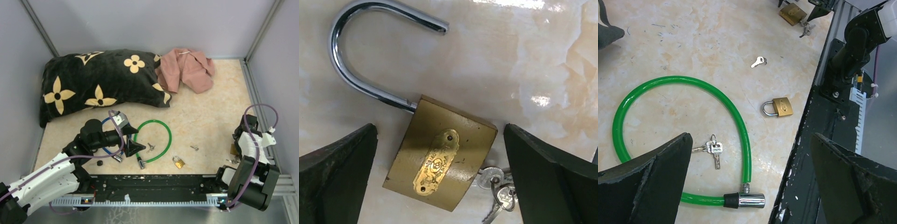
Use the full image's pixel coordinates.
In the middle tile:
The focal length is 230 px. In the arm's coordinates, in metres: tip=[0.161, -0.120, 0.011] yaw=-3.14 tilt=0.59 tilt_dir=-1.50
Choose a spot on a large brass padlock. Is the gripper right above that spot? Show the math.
Large brass padlock: pixel (443, 159)
Spot straight below the gripper: (442, 128)
Offset right in the picture ≈ 0.001 m
Offset up in the picture ≈ -0.015 m
Picture right, in the arm's axes = (cos(yaw), sin(yaw)) = (cos(-3.14), sin(-3.14)) = (-1.000, -0.002)
Picture up, in the arm's axes = (-sin(yaw), cos(yaw)) = (0.002, -1.000)
Move = offset right × picture right + offset up × picture up = 0.001 × (-1.000, -0.002) + (-0.015) × (0.002, -1.000) = (-0.001, 0.015) m
New position = tip + move = (0.161, -0.120) + (-0.001, 0.015) = (0.160, -0.105) m
Distance to move = √((-0.001)² + 0.015²) = 0.015 m
Lined up (within 0.02 m)? 0.015 < 0.02, so yes
